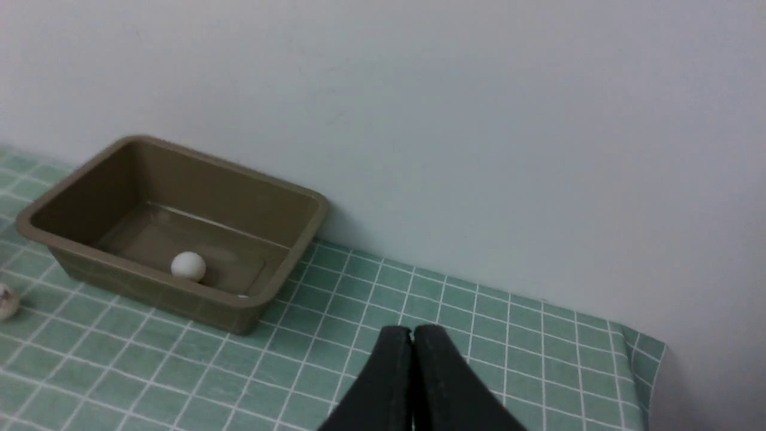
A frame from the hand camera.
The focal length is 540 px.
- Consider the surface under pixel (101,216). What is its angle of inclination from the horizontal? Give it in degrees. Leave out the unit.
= 81
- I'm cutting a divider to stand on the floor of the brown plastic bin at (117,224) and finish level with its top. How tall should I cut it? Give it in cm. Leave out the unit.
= 9.7
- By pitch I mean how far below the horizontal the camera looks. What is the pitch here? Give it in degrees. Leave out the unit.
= 38
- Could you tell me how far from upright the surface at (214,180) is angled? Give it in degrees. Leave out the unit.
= 3
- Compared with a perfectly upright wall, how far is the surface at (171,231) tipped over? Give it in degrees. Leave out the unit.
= 89
